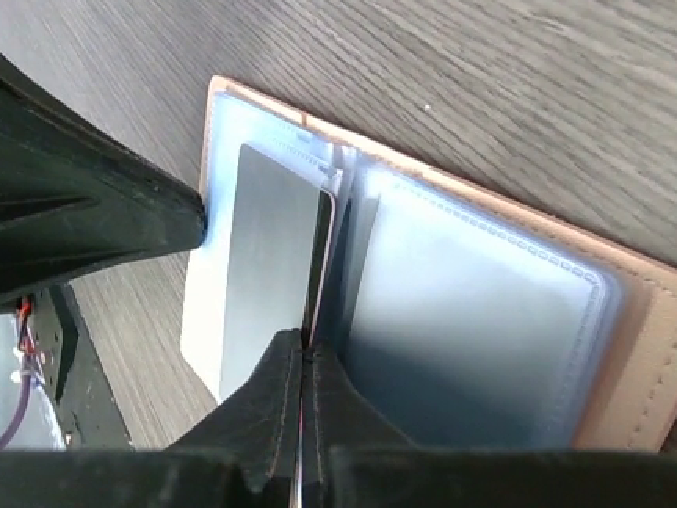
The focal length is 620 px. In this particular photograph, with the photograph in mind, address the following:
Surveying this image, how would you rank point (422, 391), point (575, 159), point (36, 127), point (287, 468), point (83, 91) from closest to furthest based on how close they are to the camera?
point (287, 468) → point (575, 159) → point (422, 391) → point (36, 127) → point (83, 91)

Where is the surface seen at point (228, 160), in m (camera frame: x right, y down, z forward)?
(-0.033, -0.028, 0.183)

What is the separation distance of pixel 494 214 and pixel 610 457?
8.2 cm

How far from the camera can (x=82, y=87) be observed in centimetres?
31.9

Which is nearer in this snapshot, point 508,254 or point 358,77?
point 508,254

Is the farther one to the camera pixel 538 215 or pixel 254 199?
pixel 254 199

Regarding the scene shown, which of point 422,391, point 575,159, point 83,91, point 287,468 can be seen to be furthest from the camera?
point 83,91

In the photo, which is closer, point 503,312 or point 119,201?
point 503,312

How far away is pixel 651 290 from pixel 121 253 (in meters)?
0.152

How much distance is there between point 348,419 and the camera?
0.090 meters

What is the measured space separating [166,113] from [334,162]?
0.375 feet

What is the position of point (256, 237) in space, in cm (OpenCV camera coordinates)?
(-2.3, -0.5, 17.2)

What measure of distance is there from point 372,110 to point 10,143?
0.315ft

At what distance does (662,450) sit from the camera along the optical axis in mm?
94

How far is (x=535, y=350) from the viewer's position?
106mm

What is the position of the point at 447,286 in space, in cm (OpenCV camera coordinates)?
(2.1, 0.6, 12.1)

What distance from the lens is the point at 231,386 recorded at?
0.633 ft

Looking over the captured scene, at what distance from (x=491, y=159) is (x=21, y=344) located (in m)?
0.390

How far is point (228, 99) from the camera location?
7.22 inches

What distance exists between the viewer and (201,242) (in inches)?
7.84

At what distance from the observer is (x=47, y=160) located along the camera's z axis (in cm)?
16.5

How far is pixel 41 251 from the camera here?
183 millimetres

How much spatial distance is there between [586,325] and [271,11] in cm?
12.2
